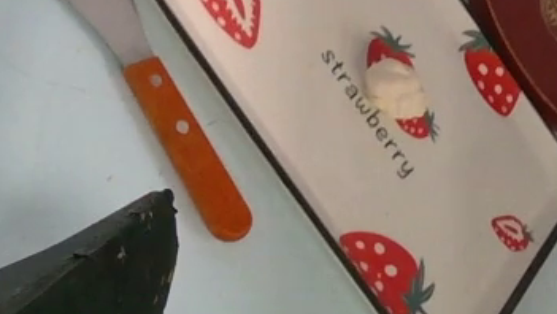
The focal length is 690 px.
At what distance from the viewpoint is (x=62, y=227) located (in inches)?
14.38

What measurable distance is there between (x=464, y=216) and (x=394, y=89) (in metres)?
0.115

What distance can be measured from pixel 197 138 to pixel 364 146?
13.3 cm

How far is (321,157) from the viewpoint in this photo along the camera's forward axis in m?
0.459

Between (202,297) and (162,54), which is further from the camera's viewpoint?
(162,54)

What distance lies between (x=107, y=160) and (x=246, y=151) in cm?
8.5

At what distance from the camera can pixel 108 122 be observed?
394 millimetres

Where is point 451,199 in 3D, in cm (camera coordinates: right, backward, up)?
(13.3, -51.2, -3.2)

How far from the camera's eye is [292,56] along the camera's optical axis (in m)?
0.477

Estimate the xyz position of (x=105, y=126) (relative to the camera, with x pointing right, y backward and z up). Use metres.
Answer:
(-0.093, -0.393, 0.018)

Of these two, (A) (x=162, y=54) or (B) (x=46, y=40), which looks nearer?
(B) (x=46, y=40)

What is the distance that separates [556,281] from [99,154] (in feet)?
1.238

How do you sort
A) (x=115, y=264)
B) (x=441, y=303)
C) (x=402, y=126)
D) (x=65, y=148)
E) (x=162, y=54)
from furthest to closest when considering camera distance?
1. (x=402, y=126)
2. (x=441, y=303)
3. (x=162, y=54)
4. (x=65, y=148)
5. (x=115, y=264)

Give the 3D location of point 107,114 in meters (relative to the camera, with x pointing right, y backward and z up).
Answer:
(-0.092, -0.395, 0.024)

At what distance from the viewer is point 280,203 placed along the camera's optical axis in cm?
43.1

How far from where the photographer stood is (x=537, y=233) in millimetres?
547

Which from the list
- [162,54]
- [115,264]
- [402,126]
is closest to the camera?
[115,264]

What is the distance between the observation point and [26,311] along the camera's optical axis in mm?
93

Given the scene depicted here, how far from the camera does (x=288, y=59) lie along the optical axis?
0.474 metres

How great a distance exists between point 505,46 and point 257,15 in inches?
9.75

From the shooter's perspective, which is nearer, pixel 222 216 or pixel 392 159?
pixel 222 216

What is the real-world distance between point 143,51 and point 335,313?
0.196m

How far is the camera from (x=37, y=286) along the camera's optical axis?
97mm
